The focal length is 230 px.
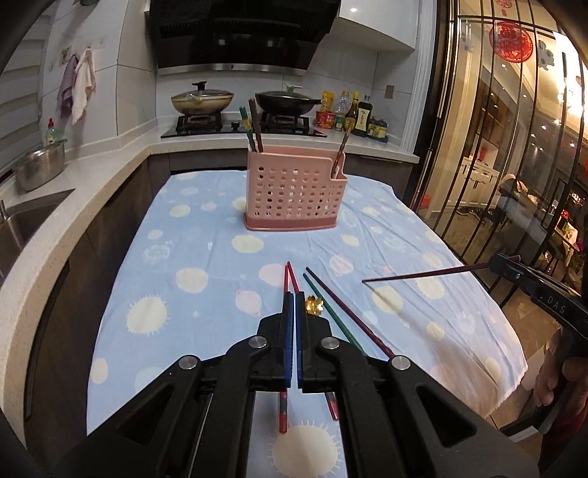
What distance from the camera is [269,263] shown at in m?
0.34

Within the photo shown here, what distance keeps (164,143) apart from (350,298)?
822 mm

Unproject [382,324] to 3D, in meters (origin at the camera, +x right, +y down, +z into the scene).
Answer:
(0.119, 0.116, 0.276)

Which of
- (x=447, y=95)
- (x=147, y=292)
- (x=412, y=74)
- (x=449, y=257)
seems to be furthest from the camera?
(x=412, y=74)

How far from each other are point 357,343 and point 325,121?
129.7cm

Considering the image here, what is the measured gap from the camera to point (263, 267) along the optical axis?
1.098ft

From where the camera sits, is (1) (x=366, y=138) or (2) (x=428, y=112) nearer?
(2) (x=428, y=112)

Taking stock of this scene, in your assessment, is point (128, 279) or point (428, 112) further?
point (428, 112)

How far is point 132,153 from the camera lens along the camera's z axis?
59.2 cm

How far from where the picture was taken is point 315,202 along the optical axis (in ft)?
1.34

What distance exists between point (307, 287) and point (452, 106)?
126.5 centimetres

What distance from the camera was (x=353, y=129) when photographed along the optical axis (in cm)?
123.1

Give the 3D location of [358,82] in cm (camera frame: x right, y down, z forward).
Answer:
(45.1, -110.0, 126.7)

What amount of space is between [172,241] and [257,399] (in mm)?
285

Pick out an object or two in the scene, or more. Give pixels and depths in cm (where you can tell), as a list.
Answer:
- pink holder (294, 191): 38.3 cm
- red chopstick (285, 283): 31.5 cm
- maroon chopstick (415, 276)

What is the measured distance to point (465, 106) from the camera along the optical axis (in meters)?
1.42

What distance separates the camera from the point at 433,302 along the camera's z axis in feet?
1.03

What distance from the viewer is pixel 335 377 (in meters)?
0.06
